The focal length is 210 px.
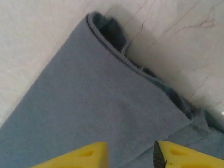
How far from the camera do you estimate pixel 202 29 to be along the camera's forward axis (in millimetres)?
117

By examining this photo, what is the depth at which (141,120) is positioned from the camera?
0.463 ft

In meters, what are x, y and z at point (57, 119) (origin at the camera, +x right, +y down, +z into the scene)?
(-0.043, 0.028, 0.178)

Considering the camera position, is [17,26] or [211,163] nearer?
[211,163]

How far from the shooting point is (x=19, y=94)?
0.21 metres

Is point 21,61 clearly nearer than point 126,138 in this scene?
No

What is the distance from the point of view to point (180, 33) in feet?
0.40

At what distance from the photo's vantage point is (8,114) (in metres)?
0.23

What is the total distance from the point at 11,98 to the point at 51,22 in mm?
97

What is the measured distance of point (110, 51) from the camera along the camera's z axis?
132mm

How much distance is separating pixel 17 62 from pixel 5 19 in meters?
0.04

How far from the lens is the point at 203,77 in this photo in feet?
0.42

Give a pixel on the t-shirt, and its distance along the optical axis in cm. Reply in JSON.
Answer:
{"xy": [103, 103], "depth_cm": 15.1}

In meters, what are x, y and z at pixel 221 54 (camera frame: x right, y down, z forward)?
(0.063, -0.017, 0.118)

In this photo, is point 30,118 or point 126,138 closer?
point 126,138

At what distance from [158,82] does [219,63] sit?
0.121ft

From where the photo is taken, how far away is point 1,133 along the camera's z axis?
0.721ft

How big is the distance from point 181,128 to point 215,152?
2.7 centimetres
